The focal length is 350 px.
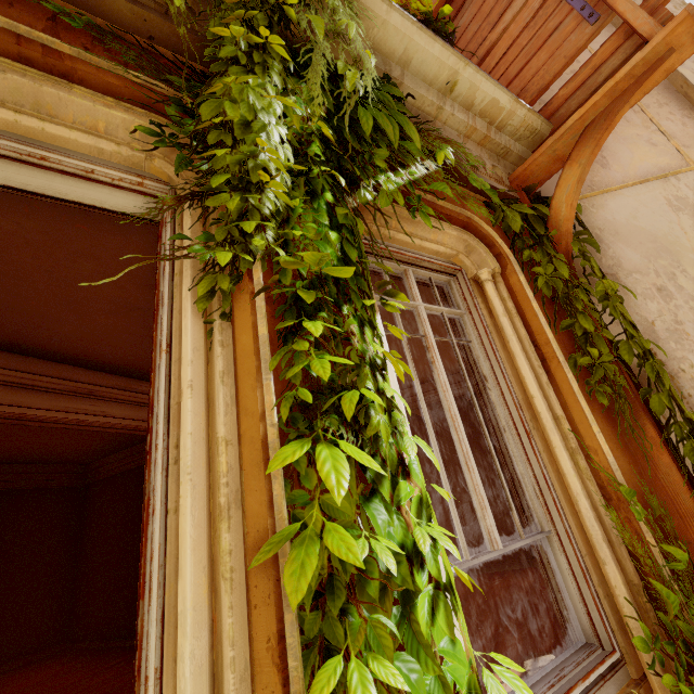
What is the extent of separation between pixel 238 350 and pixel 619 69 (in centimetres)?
376

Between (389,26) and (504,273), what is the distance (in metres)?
1.91

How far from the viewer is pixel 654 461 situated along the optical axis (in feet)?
7.60

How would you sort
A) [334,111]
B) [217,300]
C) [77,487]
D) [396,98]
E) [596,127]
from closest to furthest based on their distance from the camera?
[217,300] → [334,111] → [396,98] → [596,127] → [77,487]

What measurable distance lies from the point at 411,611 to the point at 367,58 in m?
2.67

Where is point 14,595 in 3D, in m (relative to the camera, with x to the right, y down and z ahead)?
(-6.85, 5.13, 7.15)

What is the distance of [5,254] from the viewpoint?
2.75 metres

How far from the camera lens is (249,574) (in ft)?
3.32

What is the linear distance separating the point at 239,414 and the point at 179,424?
0.82 ft

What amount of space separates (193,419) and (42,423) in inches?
168

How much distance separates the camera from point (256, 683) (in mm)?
908

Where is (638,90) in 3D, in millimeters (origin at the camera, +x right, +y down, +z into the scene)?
(2170, -1911, 2586)

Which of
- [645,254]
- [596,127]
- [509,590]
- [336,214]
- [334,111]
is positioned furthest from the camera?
[509,590]

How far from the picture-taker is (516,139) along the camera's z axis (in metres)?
3.24

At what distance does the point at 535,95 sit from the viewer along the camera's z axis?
3408 millimetres

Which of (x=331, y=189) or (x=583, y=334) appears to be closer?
(x=331, y=189)

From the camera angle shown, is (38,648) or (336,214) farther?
(38,648)

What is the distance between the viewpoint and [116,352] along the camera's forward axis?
4383mm

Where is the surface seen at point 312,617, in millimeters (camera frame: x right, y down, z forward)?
(-95, 753, 966)

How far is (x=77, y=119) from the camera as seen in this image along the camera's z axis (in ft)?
5.10

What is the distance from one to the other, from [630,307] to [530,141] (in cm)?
178

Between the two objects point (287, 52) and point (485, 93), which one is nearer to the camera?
point (287, 52)

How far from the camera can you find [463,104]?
2852 millimetres
